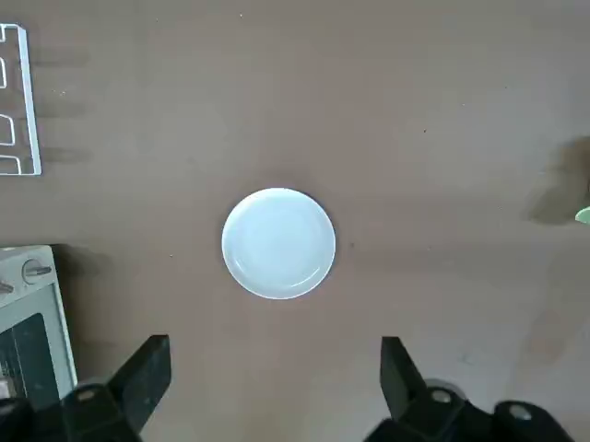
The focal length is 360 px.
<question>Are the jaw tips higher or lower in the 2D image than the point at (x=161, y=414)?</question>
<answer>higher</answer>
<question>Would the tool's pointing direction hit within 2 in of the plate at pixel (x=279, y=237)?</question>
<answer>yes</answer>
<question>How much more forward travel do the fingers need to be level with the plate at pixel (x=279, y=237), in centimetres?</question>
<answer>43.2 cm</answer>
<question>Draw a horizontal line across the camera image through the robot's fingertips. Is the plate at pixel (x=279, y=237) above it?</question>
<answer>yes</answer>
